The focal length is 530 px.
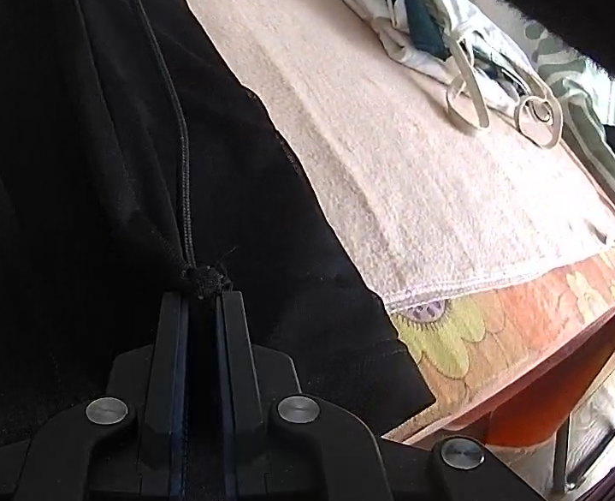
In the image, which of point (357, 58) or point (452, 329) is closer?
point (452, 329)

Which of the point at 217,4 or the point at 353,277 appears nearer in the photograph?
the point at 353,277

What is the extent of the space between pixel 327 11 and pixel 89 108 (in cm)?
31.6

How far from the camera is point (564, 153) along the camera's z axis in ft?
2.018

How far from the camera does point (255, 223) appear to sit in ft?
0.602

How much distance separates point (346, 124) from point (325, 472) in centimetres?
24.0

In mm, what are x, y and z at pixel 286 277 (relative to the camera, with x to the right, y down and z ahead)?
(-7, 9, 174)

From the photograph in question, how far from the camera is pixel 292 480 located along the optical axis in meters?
0.077

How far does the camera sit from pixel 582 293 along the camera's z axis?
0.354 metres

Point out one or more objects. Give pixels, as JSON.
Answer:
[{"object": "drawstring cord", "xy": [183, 158]}]

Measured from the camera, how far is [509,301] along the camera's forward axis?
0.277 m

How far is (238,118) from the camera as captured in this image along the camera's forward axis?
0.212m

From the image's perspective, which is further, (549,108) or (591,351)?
(591,351)

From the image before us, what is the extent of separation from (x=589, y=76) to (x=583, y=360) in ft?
1.457

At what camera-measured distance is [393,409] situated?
0.168 meters

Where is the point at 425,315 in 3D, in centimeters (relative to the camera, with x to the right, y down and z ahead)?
(5.2, 2.9, 22.4)

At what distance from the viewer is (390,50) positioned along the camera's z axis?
0.428 m

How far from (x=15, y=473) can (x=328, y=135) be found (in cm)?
22.9
